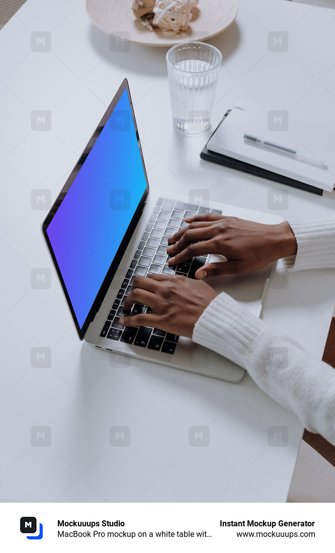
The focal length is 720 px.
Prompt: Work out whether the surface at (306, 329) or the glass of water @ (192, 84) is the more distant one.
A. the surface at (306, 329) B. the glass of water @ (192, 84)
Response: B

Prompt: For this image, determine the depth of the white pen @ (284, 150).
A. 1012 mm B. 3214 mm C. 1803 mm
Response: A

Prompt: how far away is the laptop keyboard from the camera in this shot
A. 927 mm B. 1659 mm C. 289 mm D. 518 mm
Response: A

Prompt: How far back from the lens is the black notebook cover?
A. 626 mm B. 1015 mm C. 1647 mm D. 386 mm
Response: B

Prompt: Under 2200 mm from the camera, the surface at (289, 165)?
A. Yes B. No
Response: A

